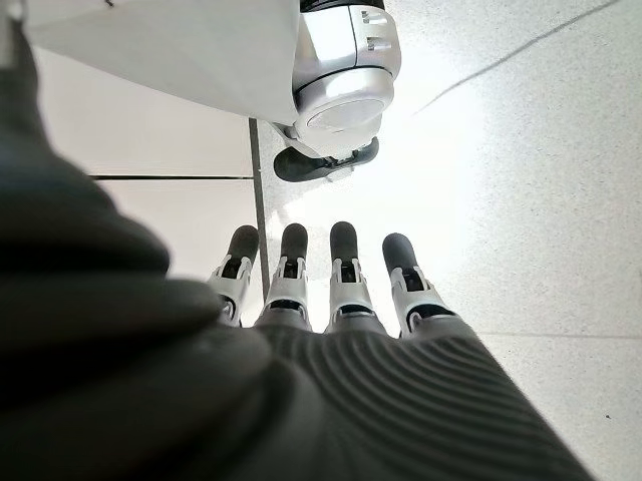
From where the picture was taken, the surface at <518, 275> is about 511 mm away.
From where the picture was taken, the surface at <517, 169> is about 484 mm away.
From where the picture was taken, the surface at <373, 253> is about 567 mm away.
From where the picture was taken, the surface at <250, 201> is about 480 mm away.
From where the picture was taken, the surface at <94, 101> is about 236 mm away.
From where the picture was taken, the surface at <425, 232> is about 537 mm away.
